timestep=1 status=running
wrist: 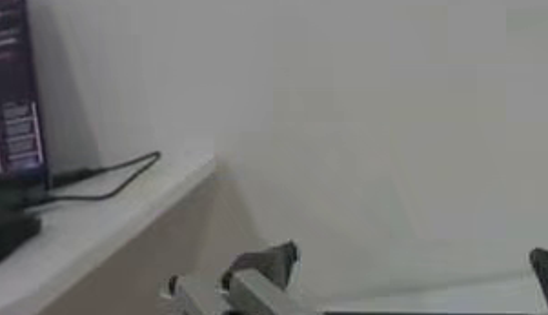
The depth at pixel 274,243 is 75.1 cm.
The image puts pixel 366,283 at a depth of 73.1 cm.
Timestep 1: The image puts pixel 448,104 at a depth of 65.4 cm.
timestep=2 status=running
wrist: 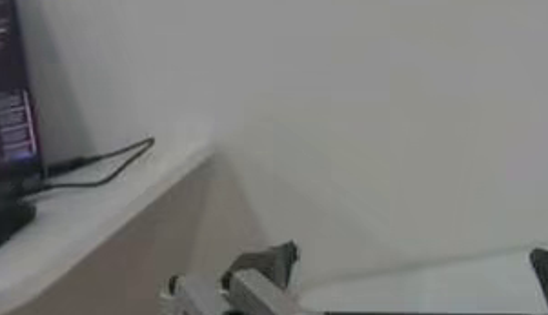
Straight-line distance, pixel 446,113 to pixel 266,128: 21.1 cm.
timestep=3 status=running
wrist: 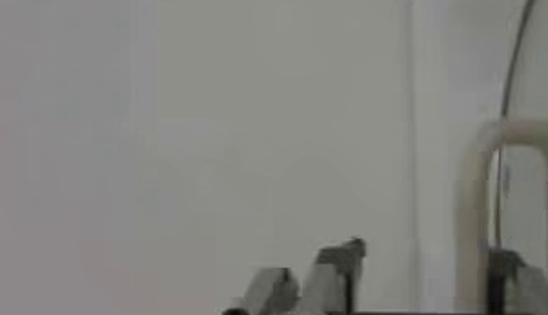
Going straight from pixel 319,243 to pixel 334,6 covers 22.9 cm.
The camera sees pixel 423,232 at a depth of 55.9 cm.
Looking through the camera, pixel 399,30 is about 57.8 cm away.
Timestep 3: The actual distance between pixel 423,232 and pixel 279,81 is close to 19.8 cm.
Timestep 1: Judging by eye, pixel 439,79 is 65.0 cm from the camera.
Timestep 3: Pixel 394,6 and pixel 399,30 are 2.4 cm apart.
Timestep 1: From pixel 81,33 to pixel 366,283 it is 45.1 cm.
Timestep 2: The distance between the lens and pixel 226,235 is 77.0 cm.
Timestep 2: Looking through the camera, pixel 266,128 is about 72.1 cm away.
